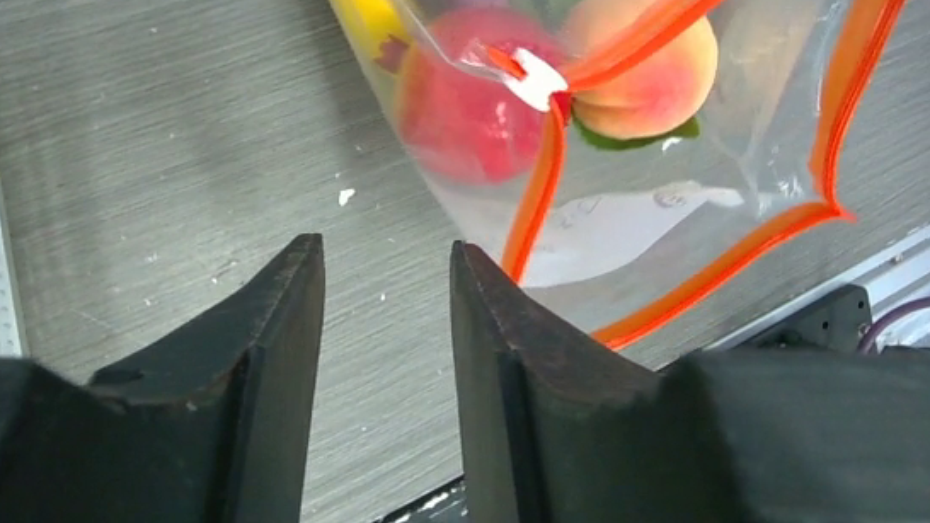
> Is 5.6cm forward too short, in the sense that the gripper's fingertips would stop short of the red fruit near 467,128?
a: No
b: Yes
b: Yes
> Relative to the gripper, is the red fruit near 467,128 on the right or the left in this photo?
a: left
b: right
b: right
